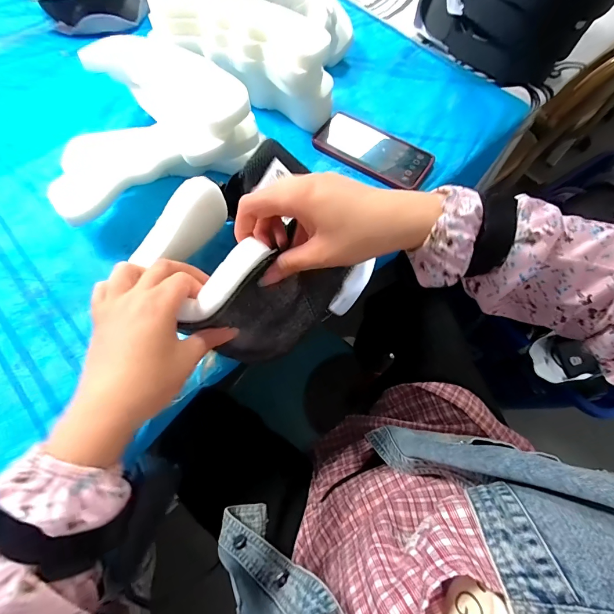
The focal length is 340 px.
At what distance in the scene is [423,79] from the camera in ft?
1.799

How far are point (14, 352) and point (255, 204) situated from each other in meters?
0.337

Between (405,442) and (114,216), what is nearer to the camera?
(405,442)

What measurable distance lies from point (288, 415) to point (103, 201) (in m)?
0.441

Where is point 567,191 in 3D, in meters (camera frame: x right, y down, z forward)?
(0.622, -0.275, 0.812)

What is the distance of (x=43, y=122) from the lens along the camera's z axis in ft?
1.692

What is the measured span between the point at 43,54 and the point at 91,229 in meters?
0.389

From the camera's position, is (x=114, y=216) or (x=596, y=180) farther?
(x=596, y=180)

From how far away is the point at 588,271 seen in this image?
0.231 meters

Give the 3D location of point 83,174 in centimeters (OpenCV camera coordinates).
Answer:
(-26.4, -15.6, 40.2)

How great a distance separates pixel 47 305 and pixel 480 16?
719mm

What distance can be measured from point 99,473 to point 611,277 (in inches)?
13.36

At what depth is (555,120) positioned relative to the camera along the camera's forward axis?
2.110ft

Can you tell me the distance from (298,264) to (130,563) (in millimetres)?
958

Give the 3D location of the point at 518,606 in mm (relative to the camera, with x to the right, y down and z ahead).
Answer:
(104, 147, 167)

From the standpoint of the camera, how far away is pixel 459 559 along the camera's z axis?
18.7 centimetres

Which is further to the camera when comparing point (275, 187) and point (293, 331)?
point (293, 331)

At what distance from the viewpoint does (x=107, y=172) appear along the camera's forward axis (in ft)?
1.331

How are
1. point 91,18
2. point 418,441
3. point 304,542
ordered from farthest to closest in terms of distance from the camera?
1. point 91,18
2. point 304,542
3. point 418,441

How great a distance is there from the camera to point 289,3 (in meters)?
0.485

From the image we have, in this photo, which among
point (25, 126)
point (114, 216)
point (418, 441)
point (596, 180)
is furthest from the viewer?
point (596, 180)

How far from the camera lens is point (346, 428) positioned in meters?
0.602

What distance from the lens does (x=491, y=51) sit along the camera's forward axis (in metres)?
0.530
